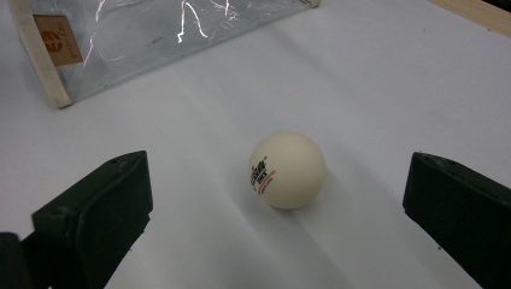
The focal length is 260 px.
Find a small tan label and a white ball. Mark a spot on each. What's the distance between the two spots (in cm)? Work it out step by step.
Small tan label: pixel (53, 27), depth ≈ 16.5 cm
White ball: pixel (288, 165), depth ≈ 11.9 cm
Gap across the image ≈ 16.6 cm
Depth gap = 16.5 − 11.9 = 4.6 cm
Total distance = √(gap across the image² + depth gap²) = √(16.6² + 4.6²) = 17.2 cm
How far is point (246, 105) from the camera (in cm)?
18.8
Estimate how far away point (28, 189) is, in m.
0.150
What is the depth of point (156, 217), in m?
0.141
